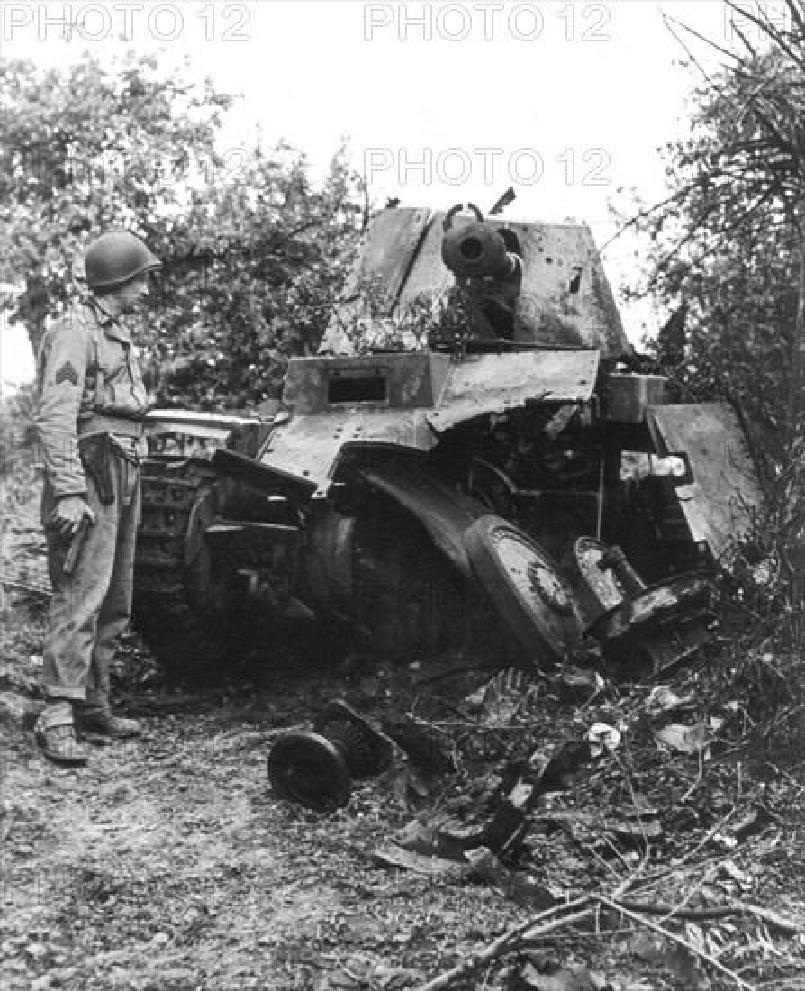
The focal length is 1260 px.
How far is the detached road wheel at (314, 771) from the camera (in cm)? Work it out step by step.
Opposite edges: (267, 773), (351, 773)
Real size ≈ 29.6 cm
Size in pixels = 351 − 267 = 84 px
Depth = focal length × real size ÷ size in pixels = 1260 × 29.6 ÷ 84 = 444.0 cm
